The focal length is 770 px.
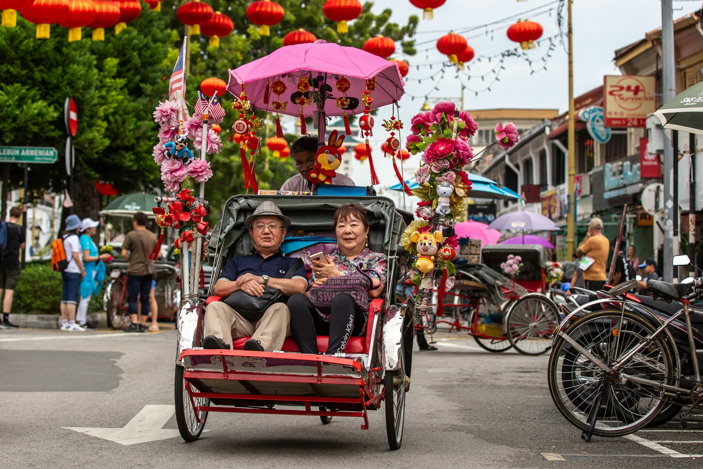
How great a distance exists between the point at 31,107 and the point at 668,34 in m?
12.0

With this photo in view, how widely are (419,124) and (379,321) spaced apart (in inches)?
74.1

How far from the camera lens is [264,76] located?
20.7 feet

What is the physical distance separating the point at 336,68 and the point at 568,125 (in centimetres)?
2034

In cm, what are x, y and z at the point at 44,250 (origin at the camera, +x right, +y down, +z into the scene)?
(-1569, 81, 3934)

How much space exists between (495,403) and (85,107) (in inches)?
493

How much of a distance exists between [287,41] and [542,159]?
25.6m

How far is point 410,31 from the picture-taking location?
1078 inches

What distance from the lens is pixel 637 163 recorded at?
2409 centimetres

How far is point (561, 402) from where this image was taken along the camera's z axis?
18.2 feet

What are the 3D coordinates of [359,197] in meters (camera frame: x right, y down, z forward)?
(0.06, -0.30, 6.22)

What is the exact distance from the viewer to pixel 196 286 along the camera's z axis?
5922 mm

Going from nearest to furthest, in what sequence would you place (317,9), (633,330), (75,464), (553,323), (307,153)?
(75,464)
(633,330)
(307,153)
(553,323)
(317,9)

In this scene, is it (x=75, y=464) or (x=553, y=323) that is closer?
(x=75, y=464)

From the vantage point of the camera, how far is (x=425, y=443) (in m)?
5.48

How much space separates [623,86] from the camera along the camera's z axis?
64.6ft

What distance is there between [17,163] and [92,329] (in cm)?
522

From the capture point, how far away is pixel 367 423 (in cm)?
504

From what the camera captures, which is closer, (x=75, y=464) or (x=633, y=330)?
(x=75, y=464)

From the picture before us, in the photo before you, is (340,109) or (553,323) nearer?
(340,109)

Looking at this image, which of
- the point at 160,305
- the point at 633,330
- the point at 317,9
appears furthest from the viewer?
the point at 317,9

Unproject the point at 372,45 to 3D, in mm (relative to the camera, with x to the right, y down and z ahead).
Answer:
(420, -3863, 15703)

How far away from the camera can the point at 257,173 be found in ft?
91.6
